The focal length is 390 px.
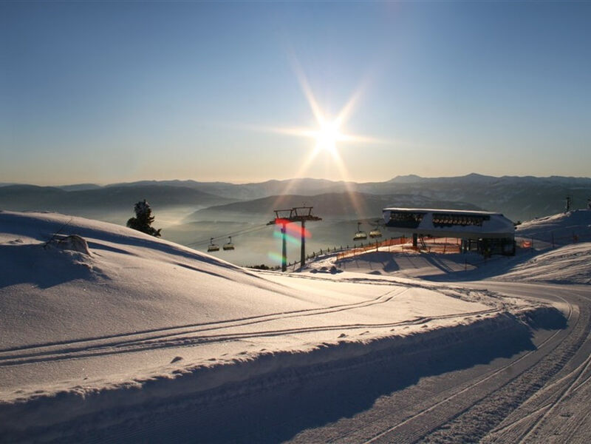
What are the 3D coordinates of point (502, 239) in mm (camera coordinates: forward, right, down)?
(39500, 20811, 1744)

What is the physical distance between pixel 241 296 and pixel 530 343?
27.3 feet

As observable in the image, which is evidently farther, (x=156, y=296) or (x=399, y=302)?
(x=399, y=302)

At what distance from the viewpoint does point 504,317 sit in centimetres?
1209

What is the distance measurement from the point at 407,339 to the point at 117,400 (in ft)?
20.7

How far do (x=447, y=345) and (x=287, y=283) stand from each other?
913cm

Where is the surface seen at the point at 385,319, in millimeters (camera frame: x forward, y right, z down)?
(12773, 2915, 3155)

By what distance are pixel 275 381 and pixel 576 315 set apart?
12.9 metres

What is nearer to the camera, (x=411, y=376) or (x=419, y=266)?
(x=411, y=376)

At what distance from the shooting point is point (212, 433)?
5.46m

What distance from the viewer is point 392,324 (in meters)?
11.9

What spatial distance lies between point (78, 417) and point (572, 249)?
38187mm

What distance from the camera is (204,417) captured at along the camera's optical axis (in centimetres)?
576

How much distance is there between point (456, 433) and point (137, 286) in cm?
861

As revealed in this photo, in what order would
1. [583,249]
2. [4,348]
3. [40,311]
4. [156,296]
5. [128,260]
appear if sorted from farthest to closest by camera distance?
1. [583,249]
2. [128,260]
3. [156,296]
4. [40,311]
5. [4,348]

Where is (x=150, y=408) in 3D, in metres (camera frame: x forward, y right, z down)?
(5.74, -2.12, 2.72)

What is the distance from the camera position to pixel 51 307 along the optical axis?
877 cm

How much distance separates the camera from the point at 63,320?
8453mm

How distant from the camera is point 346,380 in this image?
7297mm

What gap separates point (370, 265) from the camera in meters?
38.4

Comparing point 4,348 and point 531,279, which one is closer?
point 4,348

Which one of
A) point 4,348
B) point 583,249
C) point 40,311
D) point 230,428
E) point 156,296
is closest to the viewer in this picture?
point 230,428

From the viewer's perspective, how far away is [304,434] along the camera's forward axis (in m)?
5.65
